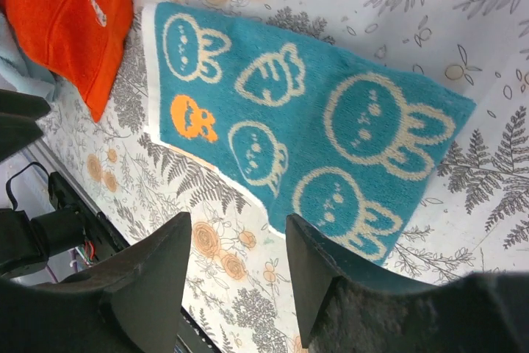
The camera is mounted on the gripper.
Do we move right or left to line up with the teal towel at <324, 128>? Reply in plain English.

In the photo, the teal towel at <324, 128> is found to the right of the gripper.

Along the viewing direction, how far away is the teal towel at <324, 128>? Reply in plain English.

The teal towel at <324, 128> has a depth from the camera of 19.5 centimeters.

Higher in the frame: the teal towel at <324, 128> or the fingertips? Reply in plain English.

In the frame, the teal towel at <324, 128> appears higher than the fingertips.

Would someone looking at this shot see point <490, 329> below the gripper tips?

Yes.

